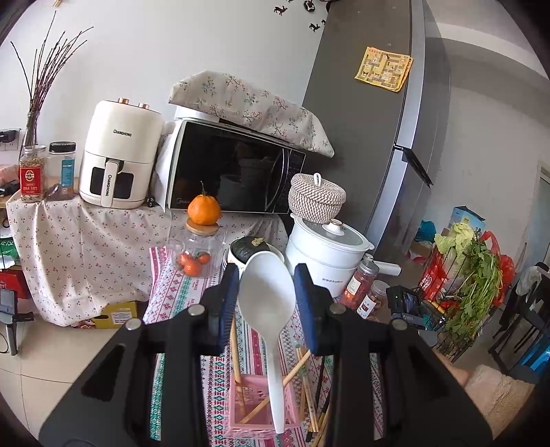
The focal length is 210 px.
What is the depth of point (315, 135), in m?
0.685
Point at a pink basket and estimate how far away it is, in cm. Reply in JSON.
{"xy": [254, 394], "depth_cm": 20.9}
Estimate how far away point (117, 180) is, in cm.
45.2
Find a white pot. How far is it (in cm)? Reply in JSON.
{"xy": [331, 249], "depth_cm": 48.6}
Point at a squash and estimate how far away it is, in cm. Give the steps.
Position in the image: (247, 246)
Endpoints: (234, 255), (264, 239)
Apparent size = sqrt((264 - 234)^2 + (255 - 239)^2) = 34 px
Actual size ≈ 8.3 cm
Distance from the camera = focal length * actual size / apparent size = 210 * 8.3 / 34 = 51.3 cm
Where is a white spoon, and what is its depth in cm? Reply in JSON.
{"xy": [266, 289], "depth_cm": 12.9}
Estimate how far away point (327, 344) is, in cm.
6.5
